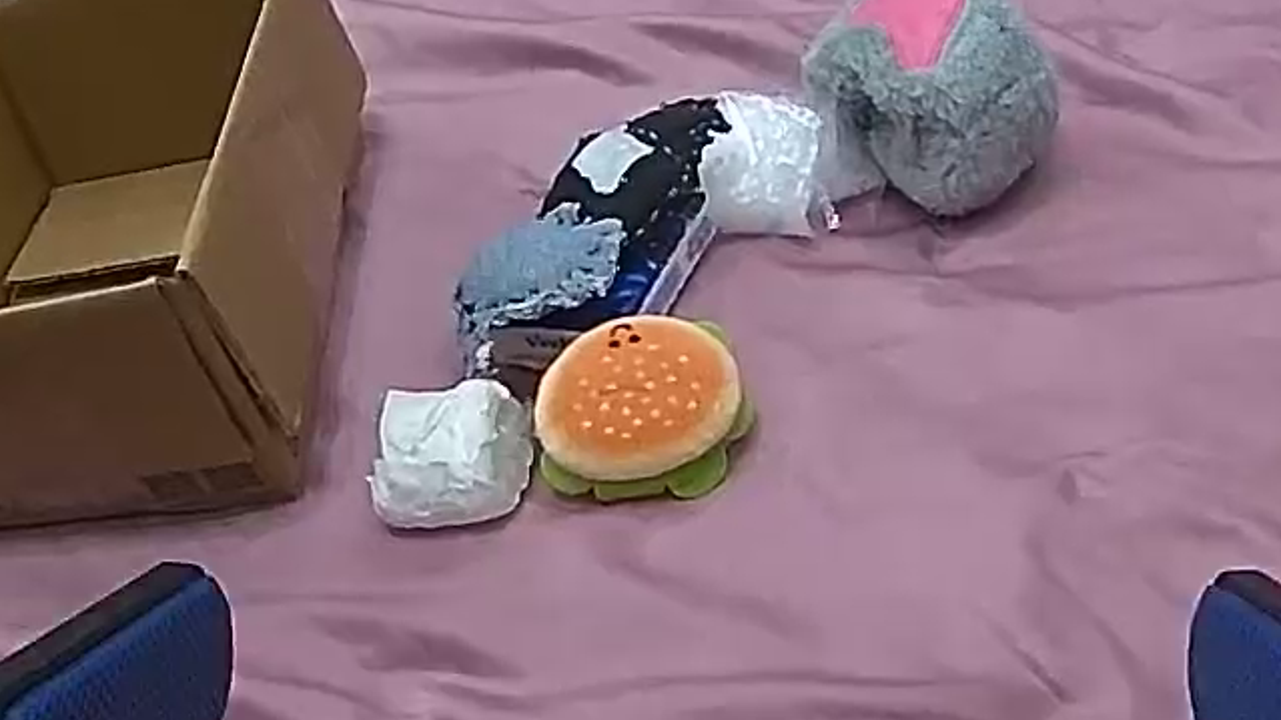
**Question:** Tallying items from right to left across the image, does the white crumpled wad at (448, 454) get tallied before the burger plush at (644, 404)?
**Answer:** no

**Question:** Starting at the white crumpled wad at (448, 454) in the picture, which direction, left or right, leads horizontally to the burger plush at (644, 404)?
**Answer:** right

